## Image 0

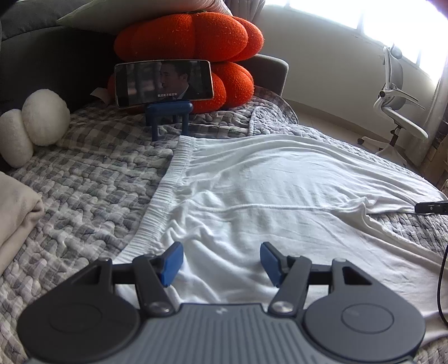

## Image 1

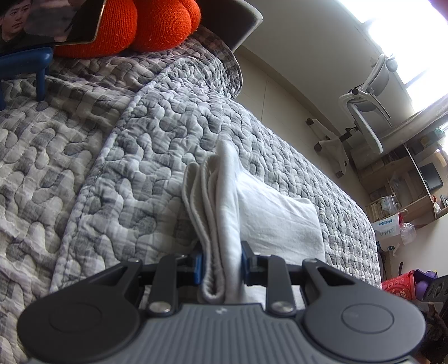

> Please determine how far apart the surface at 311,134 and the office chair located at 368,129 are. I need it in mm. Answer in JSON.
{"estimate_mm": 514}
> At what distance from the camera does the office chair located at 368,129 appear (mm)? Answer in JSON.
{"estimate_mm": 1231}
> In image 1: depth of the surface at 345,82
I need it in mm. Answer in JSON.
{"estimate_mm": 1575}
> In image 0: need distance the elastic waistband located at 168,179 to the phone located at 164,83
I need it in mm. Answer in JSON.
{"estimate_mm": 174}
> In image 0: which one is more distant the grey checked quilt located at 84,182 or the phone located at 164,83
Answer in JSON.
{"estimate": "phone"}
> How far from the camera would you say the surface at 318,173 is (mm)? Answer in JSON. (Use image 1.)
{"estimate_mm": 384}
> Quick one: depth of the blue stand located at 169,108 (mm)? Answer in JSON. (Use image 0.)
{"estimate_mm": 289}
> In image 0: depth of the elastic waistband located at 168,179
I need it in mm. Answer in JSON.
{"estimate_mm": 230}
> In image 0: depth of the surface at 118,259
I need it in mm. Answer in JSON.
{"estimate_mm": 152}
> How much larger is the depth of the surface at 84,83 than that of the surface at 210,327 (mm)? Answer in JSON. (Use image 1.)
{"estimate_mm": 118}
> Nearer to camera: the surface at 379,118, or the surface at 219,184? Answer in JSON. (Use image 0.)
{"estimate": "surface at 219,184"}
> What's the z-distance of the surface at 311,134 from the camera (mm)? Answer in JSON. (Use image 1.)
{"estimate_mm": 1615}
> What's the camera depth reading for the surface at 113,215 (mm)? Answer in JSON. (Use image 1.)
{"estimate_mm": 140}
